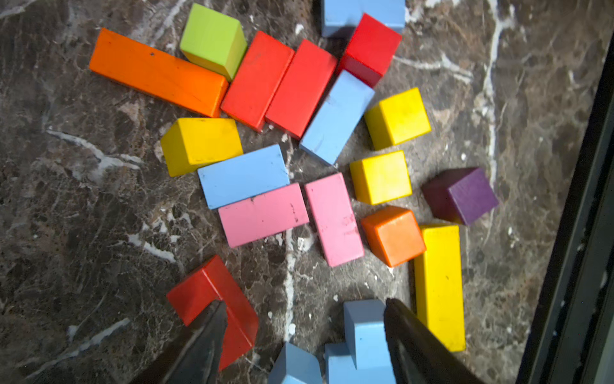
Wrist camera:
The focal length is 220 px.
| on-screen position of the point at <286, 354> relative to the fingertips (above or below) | Below. |
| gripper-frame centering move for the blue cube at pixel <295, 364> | 4 millimeters to the left and 86 millimeters down. |
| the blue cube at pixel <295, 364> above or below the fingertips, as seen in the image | Below. |
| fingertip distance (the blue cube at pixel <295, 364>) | 88 millimeters. |
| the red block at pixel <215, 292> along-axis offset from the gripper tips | 32 millimeters. |
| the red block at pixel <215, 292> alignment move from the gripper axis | 55 millimeters to the left and 31 millimeters down. |
